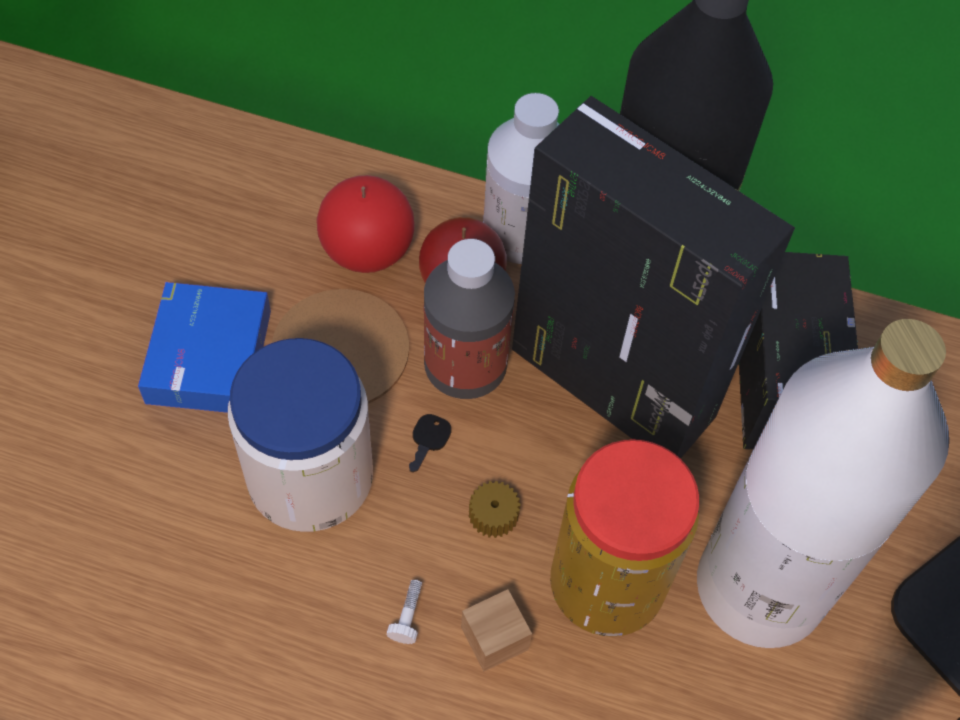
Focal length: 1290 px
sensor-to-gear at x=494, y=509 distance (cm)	86
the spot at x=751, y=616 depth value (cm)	80
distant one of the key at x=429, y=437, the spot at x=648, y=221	key at x=429, y=437
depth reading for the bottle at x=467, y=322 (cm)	84
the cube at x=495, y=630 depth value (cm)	81
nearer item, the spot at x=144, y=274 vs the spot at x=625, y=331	spot at x=625, y=331
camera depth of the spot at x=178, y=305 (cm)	93
